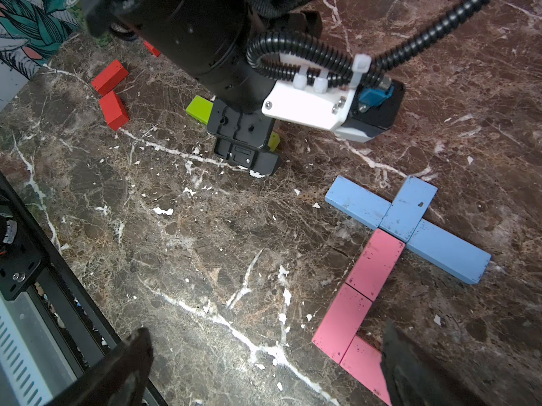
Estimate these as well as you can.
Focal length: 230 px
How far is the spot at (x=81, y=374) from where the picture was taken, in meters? 0.258 meters
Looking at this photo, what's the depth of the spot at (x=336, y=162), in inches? 10.9 inches
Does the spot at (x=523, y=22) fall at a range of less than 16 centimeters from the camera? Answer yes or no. no
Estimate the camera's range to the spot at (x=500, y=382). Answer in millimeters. 189 millimeters
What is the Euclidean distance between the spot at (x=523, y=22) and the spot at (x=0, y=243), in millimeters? 738 millimeters
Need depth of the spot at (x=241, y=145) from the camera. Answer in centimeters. 21.9 centimeters
